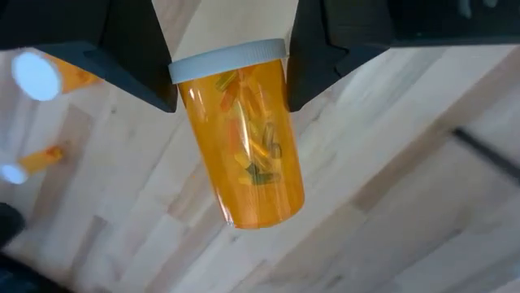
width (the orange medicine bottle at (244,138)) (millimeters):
36
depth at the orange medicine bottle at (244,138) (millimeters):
93
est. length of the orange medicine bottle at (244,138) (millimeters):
69
